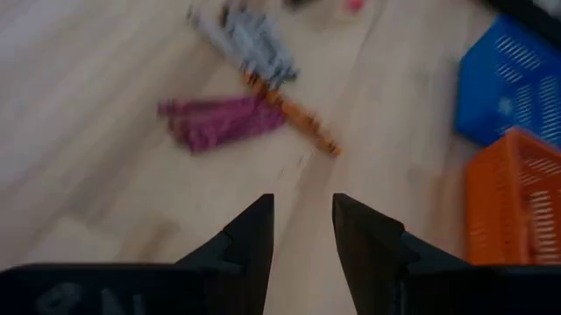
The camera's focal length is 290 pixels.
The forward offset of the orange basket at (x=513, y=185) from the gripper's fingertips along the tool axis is 12 centimetres.
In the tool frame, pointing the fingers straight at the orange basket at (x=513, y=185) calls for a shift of 19 centimetres to the right and 5 centimetres down.
